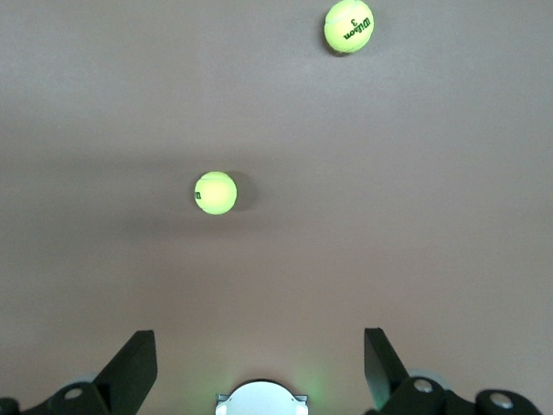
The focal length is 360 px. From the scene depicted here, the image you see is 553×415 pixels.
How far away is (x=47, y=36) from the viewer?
21.25 inches

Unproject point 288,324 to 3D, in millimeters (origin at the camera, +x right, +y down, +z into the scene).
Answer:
(23, 224, 674)

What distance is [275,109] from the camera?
56.4cm

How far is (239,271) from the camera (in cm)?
64.5

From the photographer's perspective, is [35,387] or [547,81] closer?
[547,81]

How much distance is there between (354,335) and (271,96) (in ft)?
1.533

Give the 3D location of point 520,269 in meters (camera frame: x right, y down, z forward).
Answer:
(0.447, 0.113, 0.633)

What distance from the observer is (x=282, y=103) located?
1.842 ft

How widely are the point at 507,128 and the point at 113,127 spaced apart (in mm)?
642

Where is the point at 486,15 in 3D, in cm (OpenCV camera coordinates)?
(31.6, -28.8, 51.9)

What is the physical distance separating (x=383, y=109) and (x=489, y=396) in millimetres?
521

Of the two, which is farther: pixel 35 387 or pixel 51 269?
pixel 35 387

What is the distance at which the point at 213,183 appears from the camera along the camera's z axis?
0.540 meters

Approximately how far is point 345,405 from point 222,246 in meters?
0.426

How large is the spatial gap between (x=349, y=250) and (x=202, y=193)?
27.7 centimetres

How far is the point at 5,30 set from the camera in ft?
1.766

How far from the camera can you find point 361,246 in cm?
62.6

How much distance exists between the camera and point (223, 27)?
532 mm

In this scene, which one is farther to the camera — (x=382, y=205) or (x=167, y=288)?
(x=167, y=288)

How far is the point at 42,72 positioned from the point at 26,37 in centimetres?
5.1

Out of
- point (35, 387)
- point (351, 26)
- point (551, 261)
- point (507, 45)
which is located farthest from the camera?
point (35, 387)

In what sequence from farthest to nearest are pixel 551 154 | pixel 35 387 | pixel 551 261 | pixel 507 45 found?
pixel 35 387
pixel 551 261
pixel 551 154
pixel 507 45

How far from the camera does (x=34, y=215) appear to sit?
620mm
